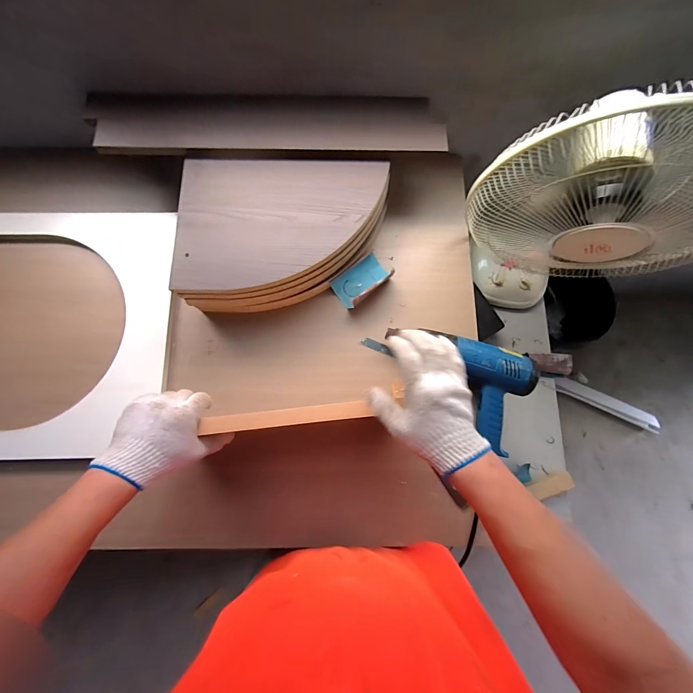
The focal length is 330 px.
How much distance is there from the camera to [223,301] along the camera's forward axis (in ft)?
1.88

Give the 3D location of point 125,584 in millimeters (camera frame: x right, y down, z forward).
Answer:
(-794, 857, 1173)

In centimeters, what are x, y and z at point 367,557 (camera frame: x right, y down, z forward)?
(2.8, 28.2, 43.6)

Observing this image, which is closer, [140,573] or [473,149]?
[473,149]

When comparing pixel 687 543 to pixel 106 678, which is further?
pixel 687 543

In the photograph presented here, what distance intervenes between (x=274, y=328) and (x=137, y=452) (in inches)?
12.76

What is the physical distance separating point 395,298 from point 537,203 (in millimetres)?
299

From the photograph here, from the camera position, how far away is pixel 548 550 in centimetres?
30.0

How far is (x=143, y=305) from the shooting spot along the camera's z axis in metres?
0.67

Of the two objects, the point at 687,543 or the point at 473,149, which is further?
the point at 687,543

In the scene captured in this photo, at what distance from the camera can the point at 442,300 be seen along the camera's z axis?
66.6cm

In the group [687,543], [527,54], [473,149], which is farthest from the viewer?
[687,543]

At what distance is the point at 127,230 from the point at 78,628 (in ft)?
4.31

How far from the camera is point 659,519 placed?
4.414 feet

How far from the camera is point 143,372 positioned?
682 millimetres

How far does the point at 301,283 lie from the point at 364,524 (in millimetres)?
443

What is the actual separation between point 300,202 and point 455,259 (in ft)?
1.10

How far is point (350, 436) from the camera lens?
1.977ft

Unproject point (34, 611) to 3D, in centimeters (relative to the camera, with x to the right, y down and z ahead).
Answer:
(-30.5, 25.8, 31.8)

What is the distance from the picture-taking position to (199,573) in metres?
1.26

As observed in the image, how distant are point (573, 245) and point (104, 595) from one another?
5.619ft

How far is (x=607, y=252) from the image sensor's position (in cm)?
52.9

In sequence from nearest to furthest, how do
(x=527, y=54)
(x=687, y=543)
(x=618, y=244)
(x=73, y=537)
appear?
1. (x=73, y=537)
2. (x=618, y=244)
3. (x=527, y=54)
4. (x=687, y=543)
